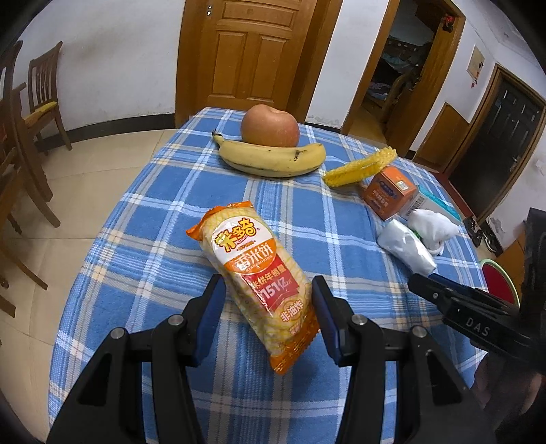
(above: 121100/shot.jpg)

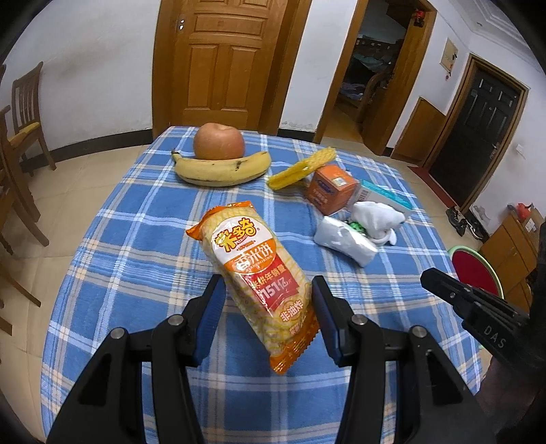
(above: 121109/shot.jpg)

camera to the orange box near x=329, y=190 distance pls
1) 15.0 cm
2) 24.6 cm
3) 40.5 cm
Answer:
2
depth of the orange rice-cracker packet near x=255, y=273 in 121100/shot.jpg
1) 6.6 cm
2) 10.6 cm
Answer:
2
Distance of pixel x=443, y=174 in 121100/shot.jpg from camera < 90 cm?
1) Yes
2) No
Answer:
2
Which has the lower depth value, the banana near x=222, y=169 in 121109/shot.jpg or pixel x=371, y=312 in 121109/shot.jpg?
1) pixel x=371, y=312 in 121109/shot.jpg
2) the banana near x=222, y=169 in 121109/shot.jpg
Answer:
1
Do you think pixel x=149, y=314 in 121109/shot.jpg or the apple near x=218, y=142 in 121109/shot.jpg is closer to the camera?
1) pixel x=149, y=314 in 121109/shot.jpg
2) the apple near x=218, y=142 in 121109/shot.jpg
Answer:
1
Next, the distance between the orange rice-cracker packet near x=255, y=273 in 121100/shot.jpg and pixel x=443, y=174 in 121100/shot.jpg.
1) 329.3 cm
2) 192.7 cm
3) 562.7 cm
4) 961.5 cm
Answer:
1
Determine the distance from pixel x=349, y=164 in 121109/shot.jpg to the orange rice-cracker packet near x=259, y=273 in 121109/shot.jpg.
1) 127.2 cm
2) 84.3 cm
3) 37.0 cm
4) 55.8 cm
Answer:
3
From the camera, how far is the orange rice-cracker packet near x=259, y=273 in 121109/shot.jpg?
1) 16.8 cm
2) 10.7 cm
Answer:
2
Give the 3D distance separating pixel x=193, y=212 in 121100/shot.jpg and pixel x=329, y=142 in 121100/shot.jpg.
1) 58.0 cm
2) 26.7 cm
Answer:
2
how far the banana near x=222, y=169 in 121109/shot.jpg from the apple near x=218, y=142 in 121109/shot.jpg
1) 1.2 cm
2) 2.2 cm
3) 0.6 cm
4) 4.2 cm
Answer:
4
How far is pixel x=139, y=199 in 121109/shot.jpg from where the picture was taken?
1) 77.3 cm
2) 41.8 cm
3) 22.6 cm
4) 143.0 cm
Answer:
3
